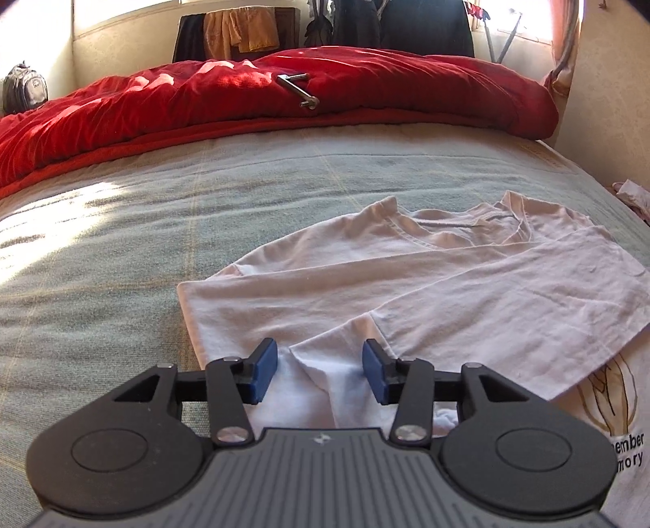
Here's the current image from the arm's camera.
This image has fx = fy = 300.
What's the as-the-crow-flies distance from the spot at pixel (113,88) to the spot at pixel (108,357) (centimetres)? approx. 74.6 cm
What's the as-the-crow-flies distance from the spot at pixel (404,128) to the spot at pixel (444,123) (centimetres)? approx. 14.2 cm
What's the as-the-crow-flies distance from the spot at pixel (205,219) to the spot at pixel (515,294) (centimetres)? approx. 27.2 cm
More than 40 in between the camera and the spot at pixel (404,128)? no
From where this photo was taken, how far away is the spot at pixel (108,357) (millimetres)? approx. 152 mm
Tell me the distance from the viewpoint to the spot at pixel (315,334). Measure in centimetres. approx. 15.7 cm
